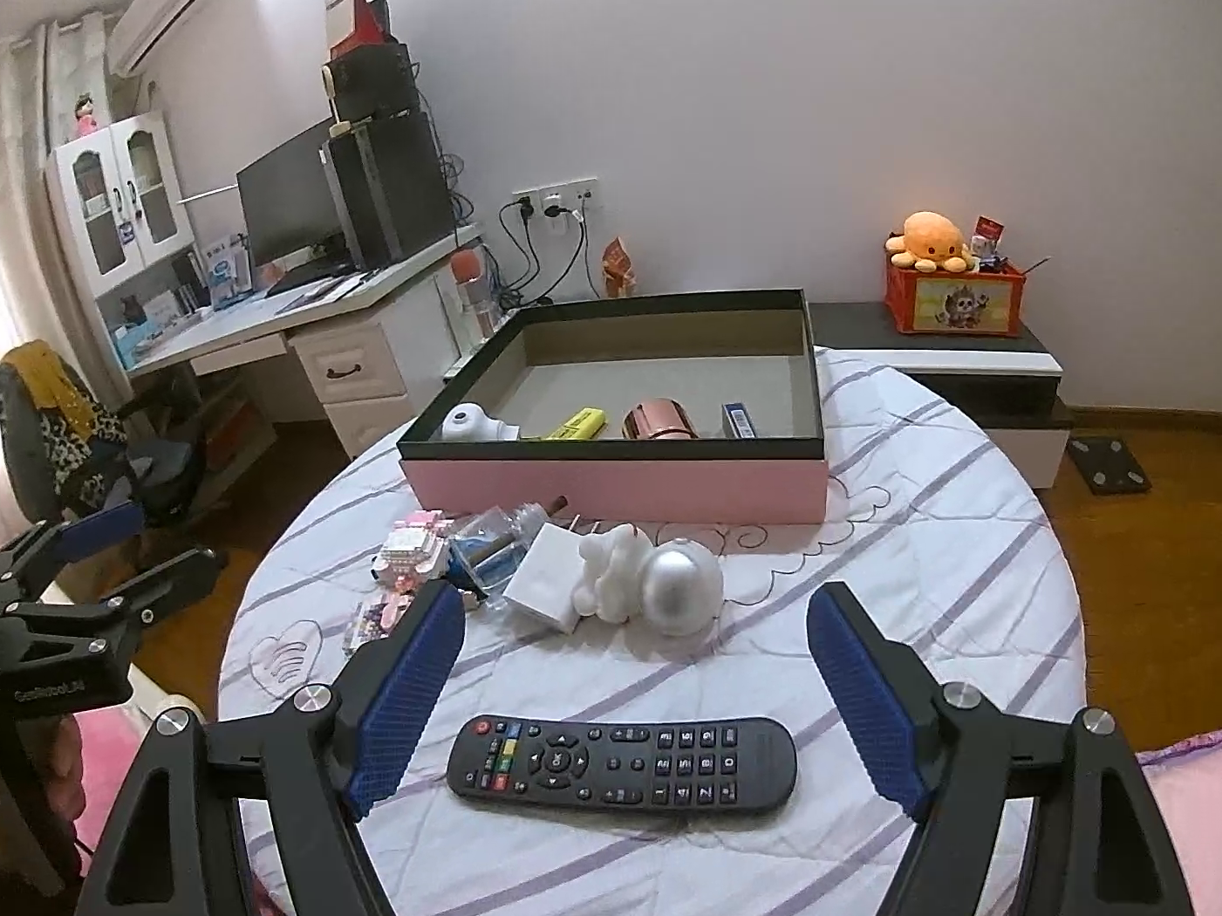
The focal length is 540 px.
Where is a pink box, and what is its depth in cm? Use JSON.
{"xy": [617, 485], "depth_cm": 31.9}
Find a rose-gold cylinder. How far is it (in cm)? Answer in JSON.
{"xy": [661, 420], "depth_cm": 33.6}
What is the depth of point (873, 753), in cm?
7.4
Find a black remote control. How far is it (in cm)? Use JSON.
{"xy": [624, 764], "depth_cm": 19.4}
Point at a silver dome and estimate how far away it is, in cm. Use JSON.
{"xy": [685, 581], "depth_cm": 24.6}
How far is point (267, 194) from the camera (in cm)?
127.7
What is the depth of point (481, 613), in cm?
28.9
